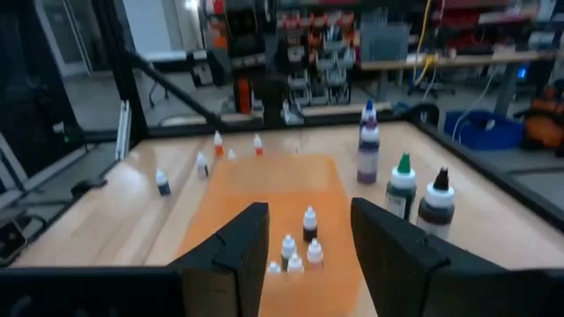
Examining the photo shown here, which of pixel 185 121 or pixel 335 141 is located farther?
pixel 185 121

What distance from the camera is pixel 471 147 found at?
7.806ft

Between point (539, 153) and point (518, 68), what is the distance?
0.746 meters

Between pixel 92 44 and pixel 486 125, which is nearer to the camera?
pixel 486 125

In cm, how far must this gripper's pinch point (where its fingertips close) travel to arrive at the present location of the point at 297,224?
31.6

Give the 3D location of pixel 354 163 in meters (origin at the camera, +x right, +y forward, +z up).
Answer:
(0.143, 0.576, -0.008)

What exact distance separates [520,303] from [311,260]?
29.4 centimetres

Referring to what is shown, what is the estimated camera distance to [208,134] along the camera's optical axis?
0.767 meters

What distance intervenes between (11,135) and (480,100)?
4510mm

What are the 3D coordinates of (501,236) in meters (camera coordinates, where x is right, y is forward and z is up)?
(0.285, 0.367, -0.101)

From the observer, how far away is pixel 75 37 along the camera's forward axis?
13.785 feet

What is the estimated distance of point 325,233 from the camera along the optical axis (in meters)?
0.394

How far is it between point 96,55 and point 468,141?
5.110 metres

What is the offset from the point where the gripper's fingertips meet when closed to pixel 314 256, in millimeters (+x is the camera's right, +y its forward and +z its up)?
(23, 207, -90)

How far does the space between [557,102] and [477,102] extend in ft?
3.524

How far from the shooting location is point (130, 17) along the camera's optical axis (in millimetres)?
4256

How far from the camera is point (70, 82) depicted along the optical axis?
4.199 m

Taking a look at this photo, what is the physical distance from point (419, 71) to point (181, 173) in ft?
6.838

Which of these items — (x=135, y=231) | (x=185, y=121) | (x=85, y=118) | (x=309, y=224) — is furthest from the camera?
(x=85, y=118)

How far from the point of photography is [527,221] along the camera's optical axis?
38.9 cm

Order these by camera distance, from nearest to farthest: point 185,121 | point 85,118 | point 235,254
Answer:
point 235,254, point 185,121, point 85,118

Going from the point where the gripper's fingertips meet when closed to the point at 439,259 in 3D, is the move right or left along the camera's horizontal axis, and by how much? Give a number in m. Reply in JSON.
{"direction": "right", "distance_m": 0.023}

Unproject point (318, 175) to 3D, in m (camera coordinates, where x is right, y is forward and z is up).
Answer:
(0.059, 0.485, -0.028)

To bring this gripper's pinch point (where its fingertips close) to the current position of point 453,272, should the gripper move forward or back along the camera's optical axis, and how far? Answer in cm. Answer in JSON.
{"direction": "back", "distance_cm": 5.5}

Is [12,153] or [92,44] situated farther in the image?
[92,44]

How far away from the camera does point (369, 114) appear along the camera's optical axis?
505 mm

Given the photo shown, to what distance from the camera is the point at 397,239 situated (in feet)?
0.233
